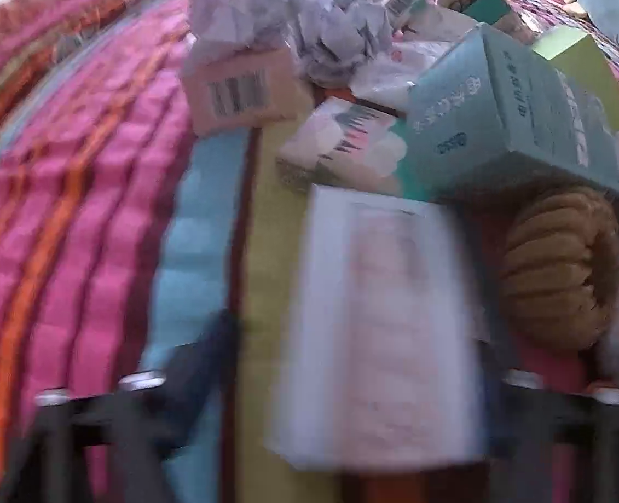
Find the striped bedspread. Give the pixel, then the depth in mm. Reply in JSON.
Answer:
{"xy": [58, 216], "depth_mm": 156}

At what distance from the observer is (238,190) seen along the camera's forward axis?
0.509 feet

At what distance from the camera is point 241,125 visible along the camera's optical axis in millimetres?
186

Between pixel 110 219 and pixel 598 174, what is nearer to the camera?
pixel 598 174

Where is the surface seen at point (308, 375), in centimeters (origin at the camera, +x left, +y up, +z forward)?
(0.0, -2.9, 7.6)

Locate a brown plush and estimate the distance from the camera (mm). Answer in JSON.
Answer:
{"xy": [556, 271], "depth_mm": 85}

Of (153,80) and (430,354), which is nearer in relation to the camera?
(430,354)

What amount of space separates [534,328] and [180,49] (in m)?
0.361

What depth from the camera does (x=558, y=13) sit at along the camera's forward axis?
1.341 feet

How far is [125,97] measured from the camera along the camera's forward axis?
0.746 feet

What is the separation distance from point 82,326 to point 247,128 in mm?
138

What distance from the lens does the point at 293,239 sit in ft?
0.448

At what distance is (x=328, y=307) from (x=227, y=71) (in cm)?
14.6

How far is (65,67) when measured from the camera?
1.033ft

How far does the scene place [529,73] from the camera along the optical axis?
0.268 ft

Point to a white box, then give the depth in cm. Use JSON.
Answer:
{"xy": [381, 331], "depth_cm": 8.2}

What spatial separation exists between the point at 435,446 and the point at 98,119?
28.5 centimetres

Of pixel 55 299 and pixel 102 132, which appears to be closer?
pixel 55 299

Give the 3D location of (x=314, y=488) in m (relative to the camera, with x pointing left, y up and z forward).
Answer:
(0.000, -0.072, 0.083)

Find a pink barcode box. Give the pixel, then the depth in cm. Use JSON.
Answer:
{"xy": [239, 90], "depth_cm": 17.2}

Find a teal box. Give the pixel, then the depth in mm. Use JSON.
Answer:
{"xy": [507, 116], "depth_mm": 77}

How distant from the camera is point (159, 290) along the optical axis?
0.127 m
